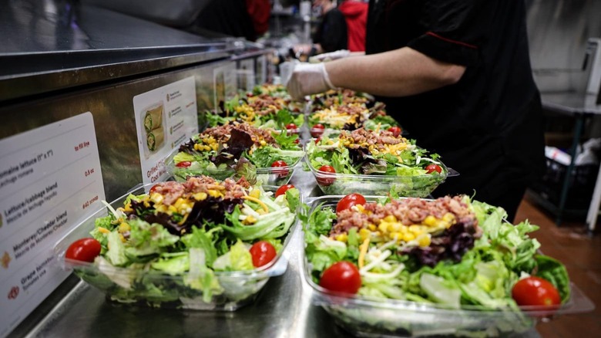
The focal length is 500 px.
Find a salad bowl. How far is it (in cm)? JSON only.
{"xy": [174, 272], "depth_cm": 39.2}
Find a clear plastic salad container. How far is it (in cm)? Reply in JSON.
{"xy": [162, 282], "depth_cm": 38.8}
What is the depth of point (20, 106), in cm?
39.1
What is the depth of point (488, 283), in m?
0.390
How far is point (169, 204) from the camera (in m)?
0.442
